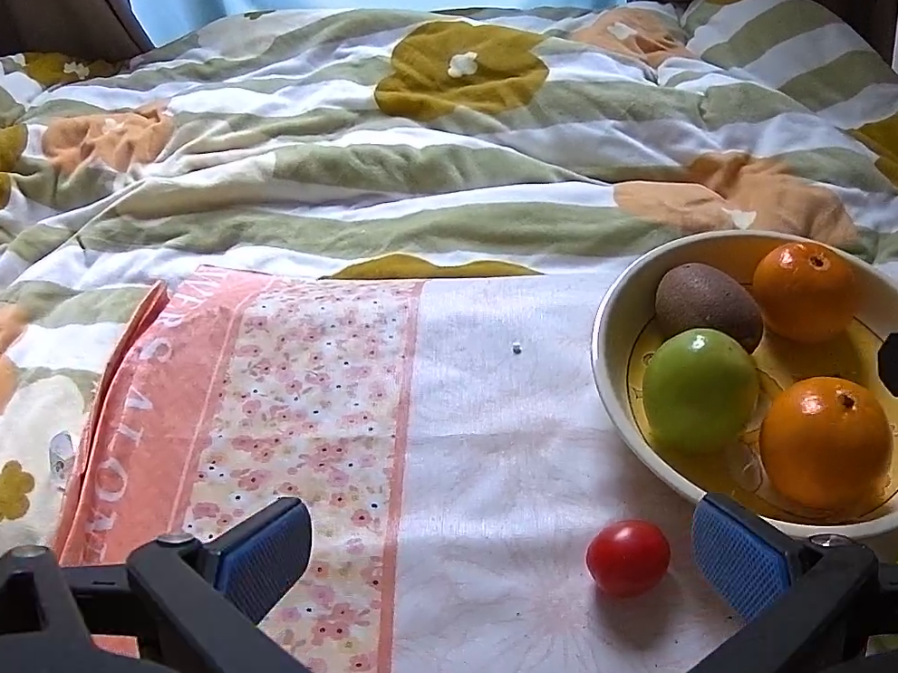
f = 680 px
Input: 2 centimeters wide hole, the cherry tomato pass or not
Write 1 for yes and 0 for no.
Output: 0
Input: depth of the kiwi
Output: about 33.3 centimeters
